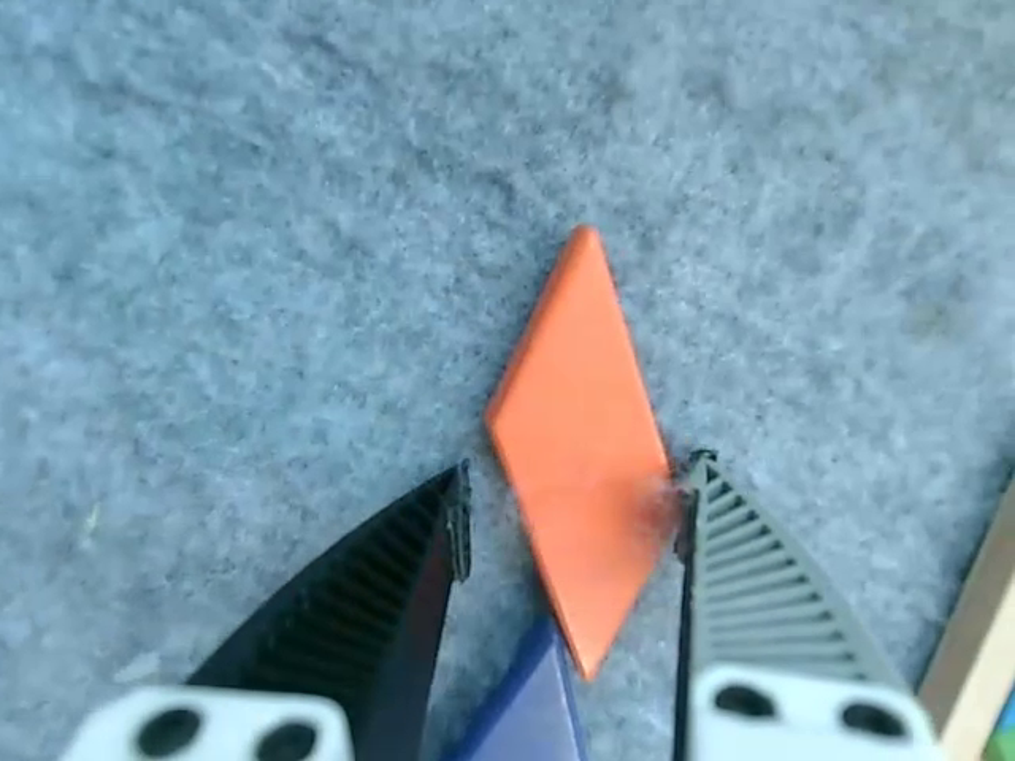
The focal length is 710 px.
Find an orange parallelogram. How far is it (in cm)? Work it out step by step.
Position in the image: (581, 446)
Edge pixels: (505, 478), (658, 430)
Apparent size = √((658 − 505)² + (478 − 430)²) = 160 px
Real size ≈ 2.5 cm
Depth = focal length × real size / apparent size = 710 × 2.5 / 160 = 11.1 cm
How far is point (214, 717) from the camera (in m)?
0.073
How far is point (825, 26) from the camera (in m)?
0.111
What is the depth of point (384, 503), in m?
0.120
